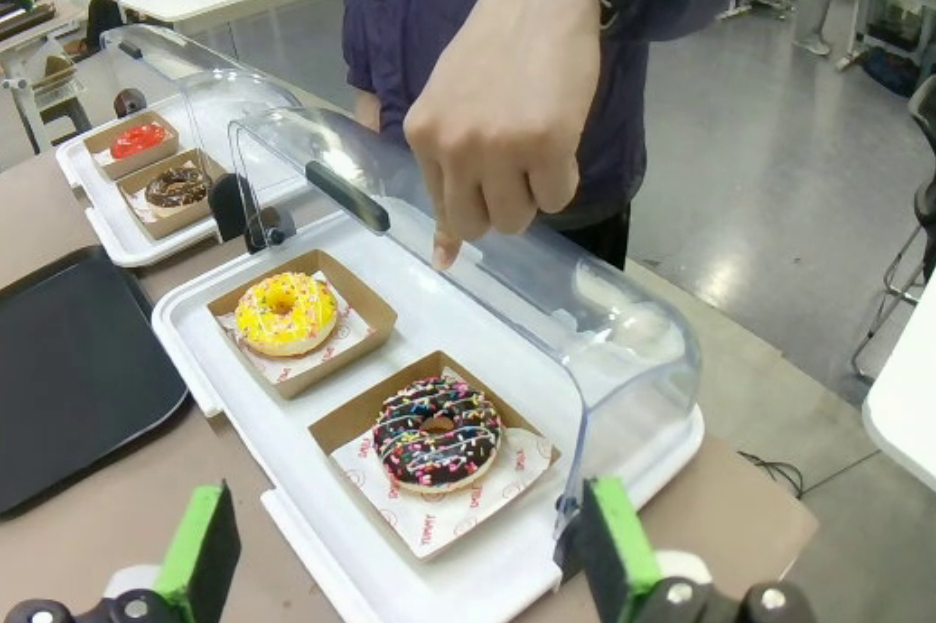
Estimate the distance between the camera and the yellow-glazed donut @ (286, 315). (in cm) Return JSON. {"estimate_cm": 57.5}
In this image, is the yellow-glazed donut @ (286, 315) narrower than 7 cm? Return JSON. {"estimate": false}
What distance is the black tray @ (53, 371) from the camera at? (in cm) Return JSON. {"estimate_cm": 62.6}
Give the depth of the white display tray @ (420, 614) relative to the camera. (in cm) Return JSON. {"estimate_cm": 37.4}
